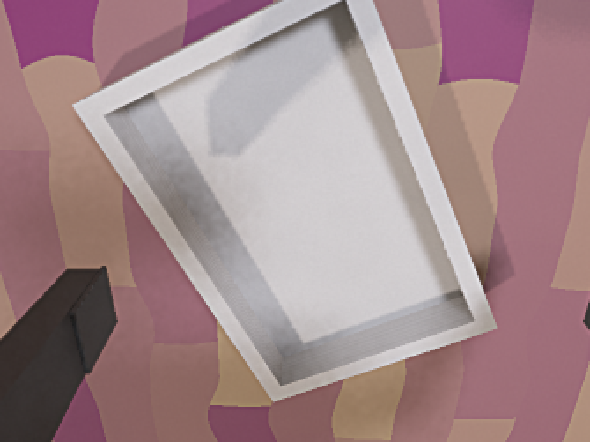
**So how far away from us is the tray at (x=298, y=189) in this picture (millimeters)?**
138 mm or so.

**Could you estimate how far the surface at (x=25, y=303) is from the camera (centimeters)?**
Roughly 16.5 cm.

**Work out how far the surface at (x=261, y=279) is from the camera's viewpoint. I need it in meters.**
Close to 0.154 m.

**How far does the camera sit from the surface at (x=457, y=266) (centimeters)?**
Maybe 13.5 cm.

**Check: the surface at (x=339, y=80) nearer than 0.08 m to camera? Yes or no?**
No

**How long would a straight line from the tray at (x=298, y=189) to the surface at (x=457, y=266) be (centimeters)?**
Around 5.0 cm, point to point.

